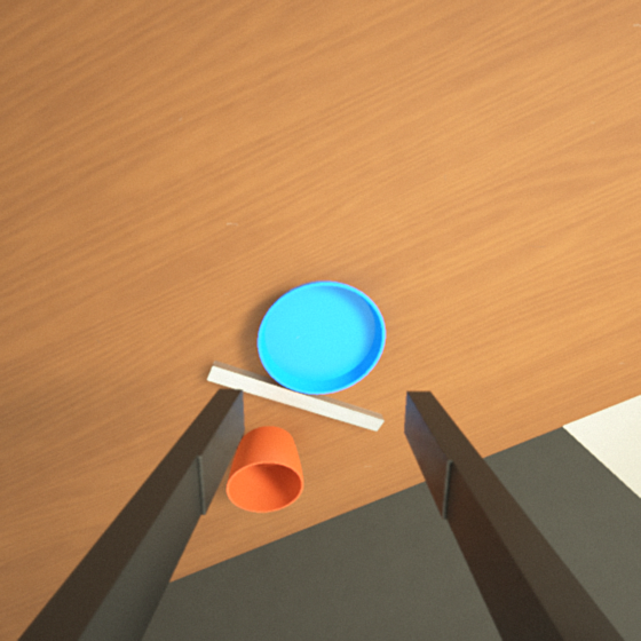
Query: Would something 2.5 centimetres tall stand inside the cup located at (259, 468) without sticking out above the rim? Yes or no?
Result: yes
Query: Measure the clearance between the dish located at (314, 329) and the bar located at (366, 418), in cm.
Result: approx. 0.8 centimetres
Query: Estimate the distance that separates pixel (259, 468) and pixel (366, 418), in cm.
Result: approx. 12.1 centimetres
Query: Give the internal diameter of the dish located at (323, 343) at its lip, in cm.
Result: approx. 9.7 centimetres
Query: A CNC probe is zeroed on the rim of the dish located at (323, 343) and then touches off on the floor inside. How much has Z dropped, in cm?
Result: approx. 1.2 centimetres
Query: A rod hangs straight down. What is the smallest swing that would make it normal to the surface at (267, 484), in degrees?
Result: approx. 81 degrees
